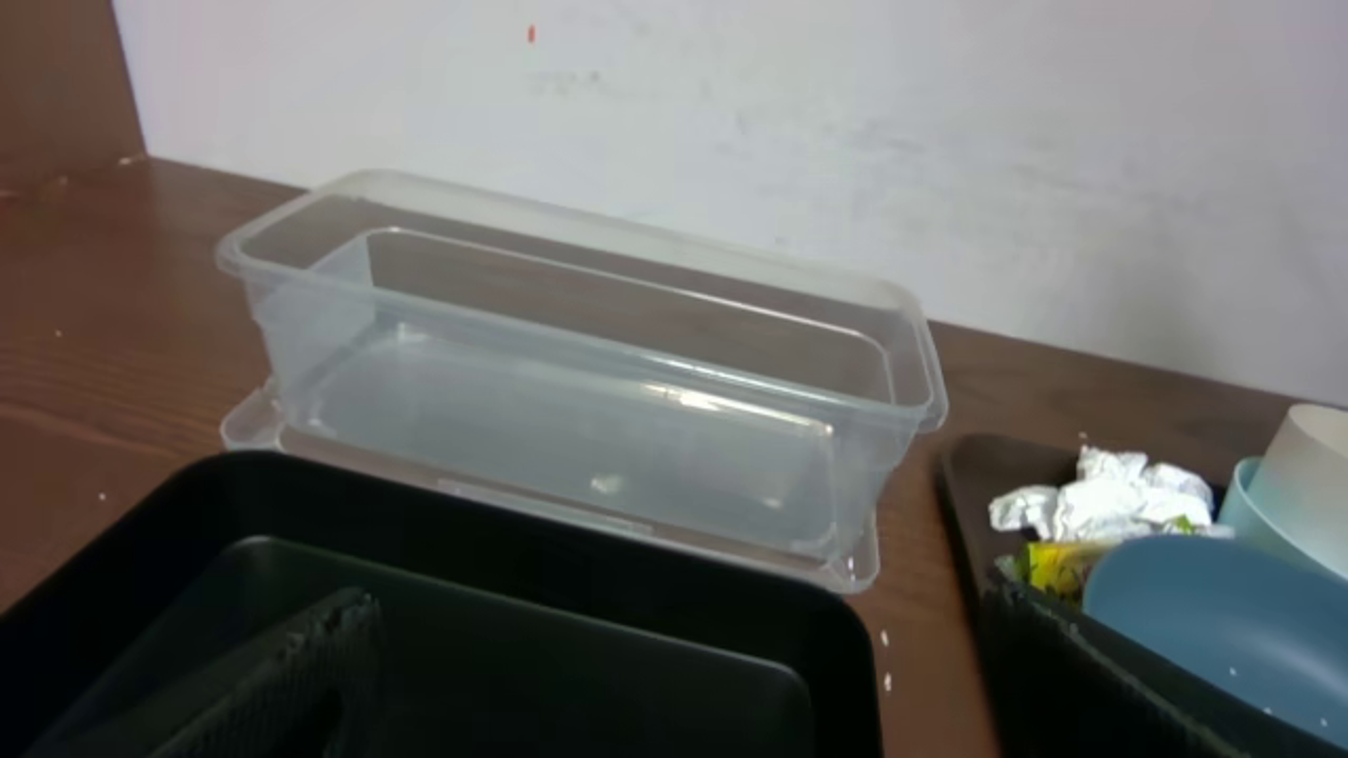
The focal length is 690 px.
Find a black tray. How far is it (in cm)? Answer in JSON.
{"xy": [582, 643], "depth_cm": 27.6}
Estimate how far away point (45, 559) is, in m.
0.266
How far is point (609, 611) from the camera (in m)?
0.282
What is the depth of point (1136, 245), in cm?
56.3
